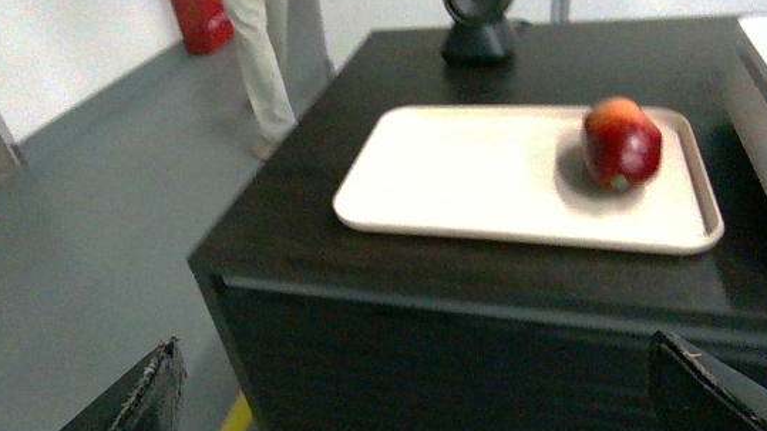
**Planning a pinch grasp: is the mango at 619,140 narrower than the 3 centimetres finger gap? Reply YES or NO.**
NO

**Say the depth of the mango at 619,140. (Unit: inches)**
17.6 inches

